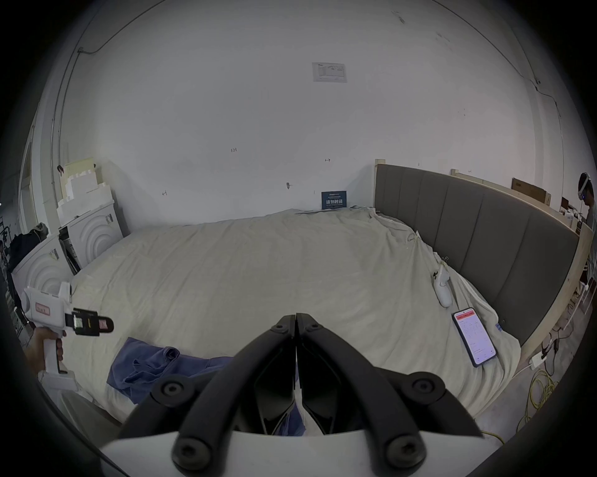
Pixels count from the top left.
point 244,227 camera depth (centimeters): 96.8
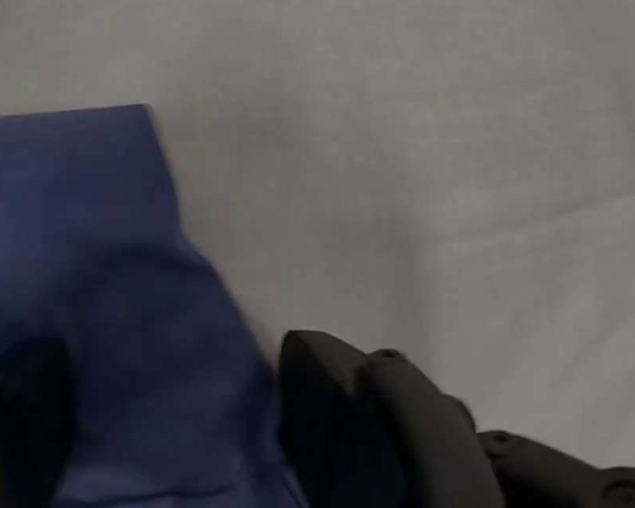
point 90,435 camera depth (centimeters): 10.8
